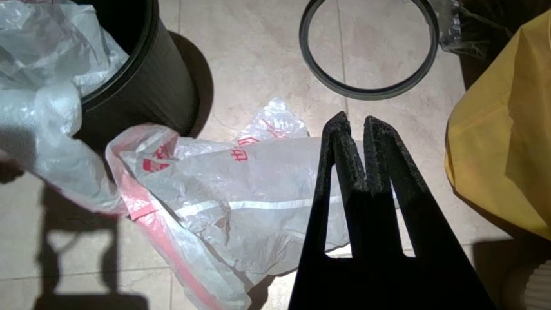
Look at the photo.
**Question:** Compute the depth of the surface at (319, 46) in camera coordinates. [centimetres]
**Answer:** around 75.5 centimetres

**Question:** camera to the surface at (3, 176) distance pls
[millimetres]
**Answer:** around 777 millimetres

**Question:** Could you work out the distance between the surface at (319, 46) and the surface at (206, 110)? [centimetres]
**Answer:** around 23.5 centimetres

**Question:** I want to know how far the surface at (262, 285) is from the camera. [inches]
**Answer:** around 26.4 inches

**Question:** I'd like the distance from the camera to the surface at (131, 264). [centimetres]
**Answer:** around 70.9 centimetres

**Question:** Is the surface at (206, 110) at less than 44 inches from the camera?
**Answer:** yes

